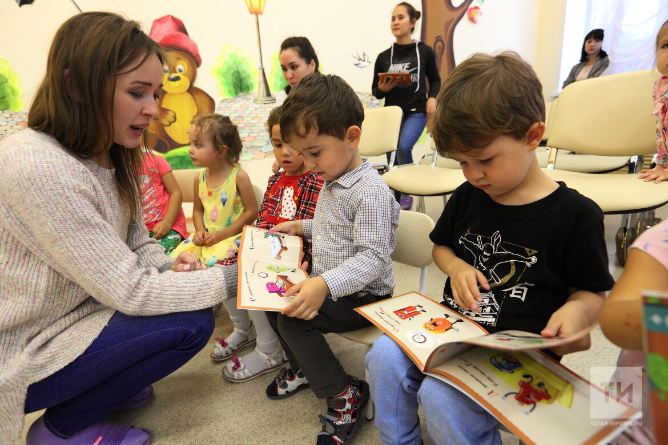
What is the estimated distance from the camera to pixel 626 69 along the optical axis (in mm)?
3793

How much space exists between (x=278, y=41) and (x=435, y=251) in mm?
2586

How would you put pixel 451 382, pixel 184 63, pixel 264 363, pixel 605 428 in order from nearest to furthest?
1. pixel 605 428
2. pixel 451 382
3. pixel 264 363
4. pixel 184 63

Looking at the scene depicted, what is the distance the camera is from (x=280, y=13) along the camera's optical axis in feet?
9.53

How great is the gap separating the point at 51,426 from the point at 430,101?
250 cm

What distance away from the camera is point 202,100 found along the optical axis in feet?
9.21

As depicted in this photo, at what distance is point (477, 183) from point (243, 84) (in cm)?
257

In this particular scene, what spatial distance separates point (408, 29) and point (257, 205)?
178 centimetres

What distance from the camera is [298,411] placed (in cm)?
117

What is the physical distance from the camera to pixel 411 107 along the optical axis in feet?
8.70

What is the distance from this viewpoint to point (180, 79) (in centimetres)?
270

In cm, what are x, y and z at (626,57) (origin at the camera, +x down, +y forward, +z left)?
(-168, 379, -298)

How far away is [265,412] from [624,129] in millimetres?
1863

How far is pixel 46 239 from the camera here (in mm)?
791

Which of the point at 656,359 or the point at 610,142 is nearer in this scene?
the point at 656,359

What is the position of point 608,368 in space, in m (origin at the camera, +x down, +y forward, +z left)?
(0.48, 1.22, -0.90)

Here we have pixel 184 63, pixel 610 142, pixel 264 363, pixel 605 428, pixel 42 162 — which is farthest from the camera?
pixel 184 63

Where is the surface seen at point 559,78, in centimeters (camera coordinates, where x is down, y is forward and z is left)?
(-176, 453, -275)

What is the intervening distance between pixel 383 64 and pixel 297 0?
92 cm

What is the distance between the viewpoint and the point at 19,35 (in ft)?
7.55

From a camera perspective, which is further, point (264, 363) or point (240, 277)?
point (264, 363)

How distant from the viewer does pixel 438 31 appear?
3748mm

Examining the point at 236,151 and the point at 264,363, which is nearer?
the point at 264,363
